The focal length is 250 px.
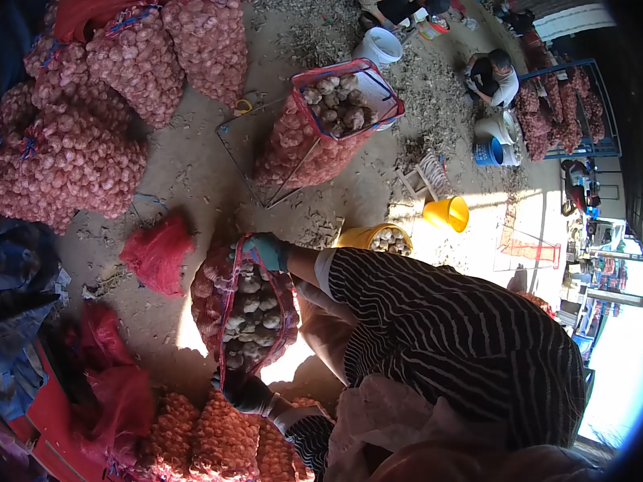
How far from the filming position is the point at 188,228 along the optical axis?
1014mm

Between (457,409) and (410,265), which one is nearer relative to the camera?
(457,409)

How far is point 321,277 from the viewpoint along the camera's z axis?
1.500ft

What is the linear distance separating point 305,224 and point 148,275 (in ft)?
2.658

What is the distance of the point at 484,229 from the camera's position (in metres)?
1.945

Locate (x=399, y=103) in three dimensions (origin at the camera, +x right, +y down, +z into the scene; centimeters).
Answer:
(24.6, -41.7, 64.2)

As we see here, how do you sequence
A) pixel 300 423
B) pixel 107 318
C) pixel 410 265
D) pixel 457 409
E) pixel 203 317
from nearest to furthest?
pixel 457 409, pixel 410 265, pixel 300 423, pixel 203 317, pixel 107 318

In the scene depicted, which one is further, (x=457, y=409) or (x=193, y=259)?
(x=193, y=259)

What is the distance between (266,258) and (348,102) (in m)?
0.581

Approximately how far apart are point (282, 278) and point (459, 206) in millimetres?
1273

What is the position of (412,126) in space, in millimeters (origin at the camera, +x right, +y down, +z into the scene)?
(632, -778, 1478)

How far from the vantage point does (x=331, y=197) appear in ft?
4.285

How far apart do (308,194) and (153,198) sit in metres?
0.782

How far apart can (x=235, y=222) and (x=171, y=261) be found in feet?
1.153

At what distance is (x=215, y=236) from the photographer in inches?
40.66

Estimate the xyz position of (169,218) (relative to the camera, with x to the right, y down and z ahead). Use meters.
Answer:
(-0.659, -0.098, 0.929)

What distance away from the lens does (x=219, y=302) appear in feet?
1.689

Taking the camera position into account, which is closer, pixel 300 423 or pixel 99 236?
pixel 300 423

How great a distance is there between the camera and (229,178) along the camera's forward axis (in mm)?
1086

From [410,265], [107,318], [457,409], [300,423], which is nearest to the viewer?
[457,409]

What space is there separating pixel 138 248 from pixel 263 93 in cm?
97.7

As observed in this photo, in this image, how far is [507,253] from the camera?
215.7 centimetres

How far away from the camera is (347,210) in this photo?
4.455 feet
